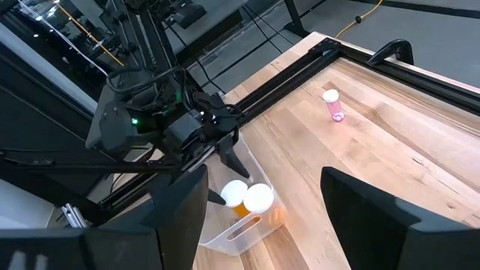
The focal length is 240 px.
- Compute the depth of the pink bottle in camera coordinates. Answer in centimeters. Roughly is fine. Use a full sentence.
- The estimated depth of the pink bottle from the camera is 43cm.
- Compute the depth of the round white cap near (234, 190) in camera coordinates. Answer in centimeters. Roughly is fine. Use a full sentence.
- The estimated depth of the round white cap near (234, 190) from the camera is 37cm.
- Grasp planning: width of the round white cap near (234, 190), in centimeters? Roughly is fine. Use a full sentence.
- The round white cap near (234, 190) has a width of 4cm.
- How much distance lies between the pink bottle near (331, 97) and the round white cap near (234, 190), point to point, in centimeters? Roughly is fine. Use a full sentence.
- The Euclidean distance from the pink bottle near (331, 97) to the round white cap near (234, 190) measures 24cm.
